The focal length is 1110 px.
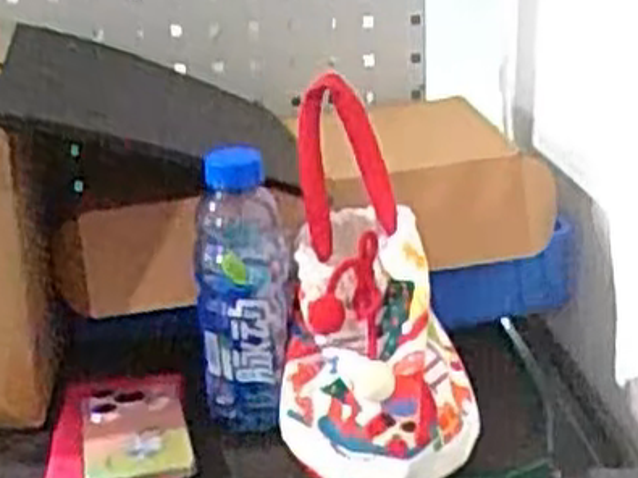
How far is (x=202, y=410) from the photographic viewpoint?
0.826 metres

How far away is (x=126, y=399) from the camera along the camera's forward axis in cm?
84.3

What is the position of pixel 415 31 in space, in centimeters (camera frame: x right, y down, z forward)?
(9.5, -20.2, 109.1)

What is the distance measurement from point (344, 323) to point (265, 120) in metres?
0.294

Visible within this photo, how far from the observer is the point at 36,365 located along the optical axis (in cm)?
82.6

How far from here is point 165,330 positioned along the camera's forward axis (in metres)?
0.862

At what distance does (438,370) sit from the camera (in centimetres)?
75.1

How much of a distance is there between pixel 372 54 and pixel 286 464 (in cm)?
50.6

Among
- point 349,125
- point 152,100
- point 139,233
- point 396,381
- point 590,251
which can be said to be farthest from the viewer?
point 152,100

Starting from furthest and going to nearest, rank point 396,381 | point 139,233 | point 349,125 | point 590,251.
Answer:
1. point 590,251
2. point 139,233
3. point 349,125
4. point 396,381

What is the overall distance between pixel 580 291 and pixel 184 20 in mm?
446

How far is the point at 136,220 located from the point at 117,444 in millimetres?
180

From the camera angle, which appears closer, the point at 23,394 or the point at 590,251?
the point at 23,394

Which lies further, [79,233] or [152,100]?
[152,100]

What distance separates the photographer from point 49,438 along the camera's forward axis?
2.659 feet

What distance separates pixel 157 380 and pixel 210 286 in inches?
4.70

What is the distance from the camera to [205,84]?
3.558 ft

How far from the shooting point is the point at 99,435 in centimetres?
79.9

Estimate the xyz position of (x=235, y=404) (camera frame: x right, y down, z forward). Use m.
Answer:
(-0.062, 0.122, 0.809)

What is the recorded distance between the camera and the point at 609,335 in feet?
3.272

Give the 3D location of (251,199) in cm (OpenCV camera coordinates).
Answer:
(-4.8, -2.8, 79.9)

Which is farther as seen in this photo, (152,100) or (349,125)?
(152,100)

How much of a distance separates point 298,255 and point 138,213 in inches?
5.93
